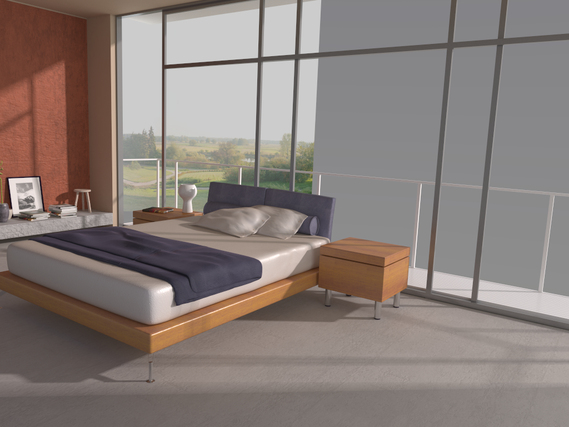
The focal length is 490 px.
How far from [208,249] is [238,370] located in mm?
1110

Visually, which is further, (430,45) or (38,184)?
(38,184)

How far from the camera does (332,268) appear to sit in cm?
437

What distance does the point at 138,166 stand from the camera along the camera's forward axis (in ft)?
77.8

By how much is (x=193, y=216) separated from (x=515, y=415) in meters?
3.89

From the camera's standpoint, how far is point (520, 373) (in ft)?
10.9

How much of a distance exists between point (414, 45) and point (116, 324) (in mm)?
3593

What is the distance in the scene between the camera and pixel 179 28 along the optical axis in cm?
2321

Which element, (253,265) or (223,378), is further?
(253,265)

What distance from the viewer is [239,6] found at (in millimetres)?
6374

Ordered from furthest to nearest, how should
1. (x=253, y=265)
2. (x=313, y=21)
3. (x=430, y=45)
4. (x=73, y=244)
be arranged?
(x=313, y=21)
(x=430, y=45)
(x=73, y=244)
(x=253, y=265)

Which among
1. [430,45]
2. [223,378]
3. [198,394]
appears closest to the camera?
[198,394]

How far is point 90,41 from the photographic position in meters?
7.41

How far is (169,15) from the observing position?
7042mm

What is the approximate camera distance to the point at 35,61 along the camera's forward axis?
6.86 m

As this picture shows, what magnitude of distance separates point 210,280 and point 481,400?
1.87 m

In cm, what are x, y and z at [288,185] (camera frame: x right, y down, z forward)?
(19, -144, 2579)

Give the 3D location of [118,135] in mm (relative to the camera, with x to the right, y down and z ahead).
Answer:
(-2491, -1164, 7401)

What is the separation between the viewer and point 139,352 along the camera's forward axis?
11.2 feet

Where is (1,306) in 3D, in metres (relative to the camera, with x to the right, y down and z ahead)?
(-2.39, 0.79, 4.17)

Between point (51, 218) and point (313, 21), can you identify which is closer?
point (51, 218)

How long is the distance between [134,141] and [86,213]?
17.0 m

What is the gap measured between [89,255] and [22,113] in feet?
13.7
